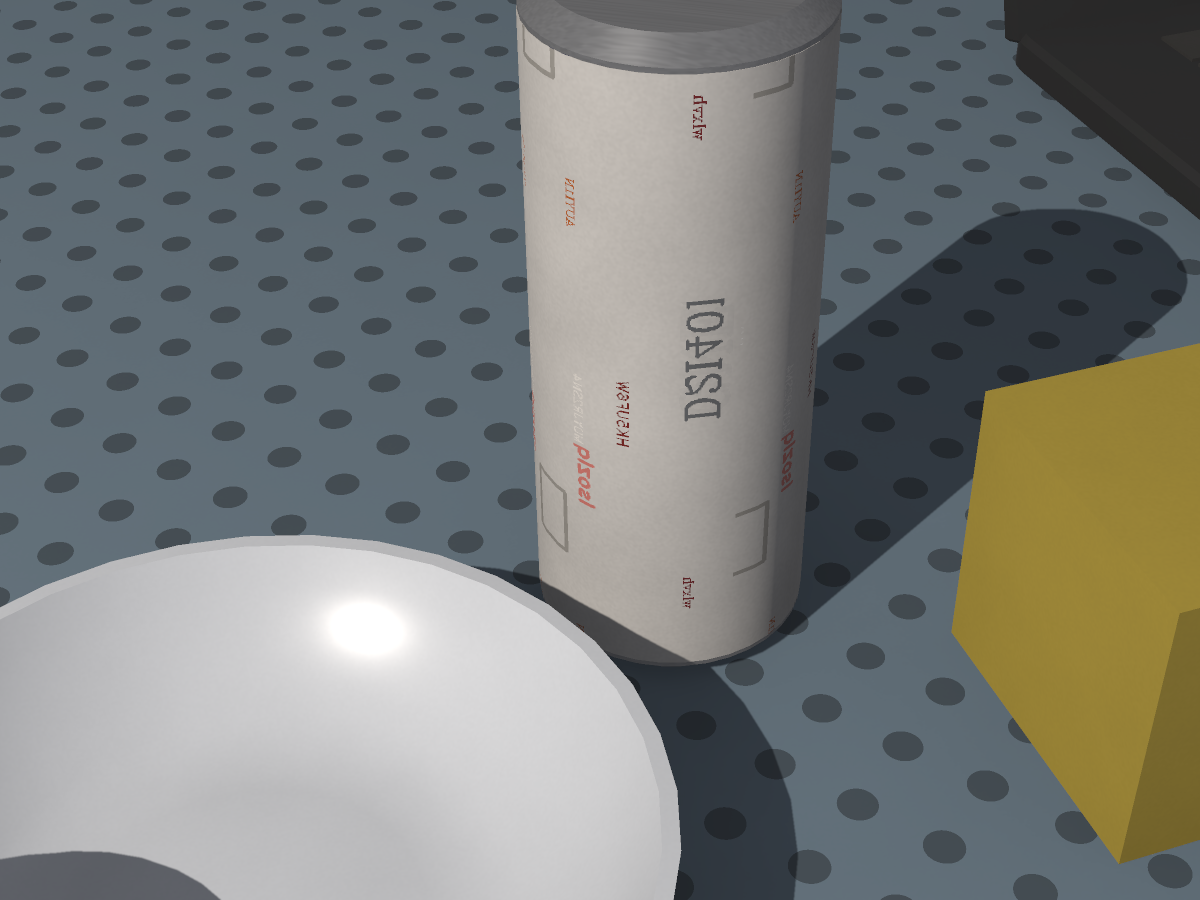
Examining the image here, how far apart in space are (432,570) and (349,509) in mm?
64

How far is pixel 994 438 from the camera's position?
13.27 inches

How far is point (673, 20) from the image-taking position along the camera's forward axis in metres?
0.288

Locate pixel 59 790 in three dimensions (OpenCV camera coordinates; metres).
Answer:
(-0.096, 0.061, 0.333)

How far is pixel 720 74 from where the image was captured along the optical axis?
285 millimetres

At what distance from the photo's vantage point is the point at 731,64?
11.19 inches

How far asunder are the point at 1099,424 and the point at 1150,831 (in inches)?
2.80

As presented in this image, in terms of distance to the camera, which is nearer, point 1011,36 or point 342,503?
point 342,503

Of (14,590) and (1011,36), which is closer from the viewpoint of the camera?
(14,590)

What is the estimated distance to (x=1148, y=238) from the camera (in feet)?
1.611

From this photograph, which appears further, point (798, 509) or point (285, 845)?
point (798, 509)

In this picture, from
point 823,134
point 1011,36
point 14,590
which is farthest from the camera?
point 1011,36

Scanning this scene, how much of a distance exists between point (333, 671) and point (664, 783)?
7.7 cm

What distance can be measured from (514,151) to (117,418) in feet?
0.504

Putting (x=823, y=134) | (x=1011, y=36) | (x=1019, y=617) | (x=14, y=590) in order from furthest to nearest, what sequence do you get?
(x=1011, y=36), (x=14, y=590), (x=1019, y=617), (x=823, y=134)

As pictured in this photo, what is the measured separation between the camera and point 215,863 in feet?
1.061

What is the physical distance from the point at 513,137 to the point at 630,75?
0.257 metres

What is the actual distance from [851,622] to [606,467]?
0.072 metres

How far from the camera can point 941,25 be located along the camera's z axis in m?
0.595

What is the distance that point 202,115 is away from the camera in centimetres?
55.2

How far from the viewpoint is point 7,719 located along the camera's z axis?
33.4 centimetres

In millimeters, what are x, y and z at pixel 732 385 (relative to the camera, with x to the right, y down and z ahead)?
(23, -11, 322)

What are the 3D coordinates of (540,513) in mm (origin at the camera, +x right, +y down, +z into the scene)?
(-12, 12, 362)
